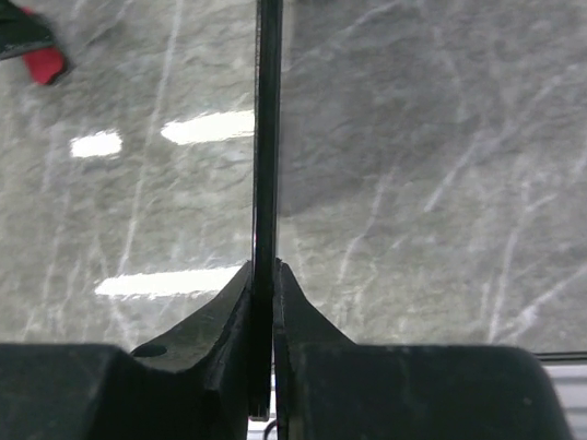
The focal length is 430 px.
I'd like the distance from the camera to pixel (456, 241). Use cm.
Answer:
approximately 39.2 cm
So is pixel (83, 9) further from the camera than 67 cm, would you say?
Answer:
no
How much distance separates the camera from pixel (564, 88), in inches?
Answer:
approximately 14.3 in
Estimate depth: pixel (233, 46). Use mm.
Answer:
approximately 398 mm
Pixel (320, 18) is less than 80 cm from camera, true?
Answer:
yes
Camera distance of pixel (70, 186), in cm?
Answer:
approximately 44.0 cm
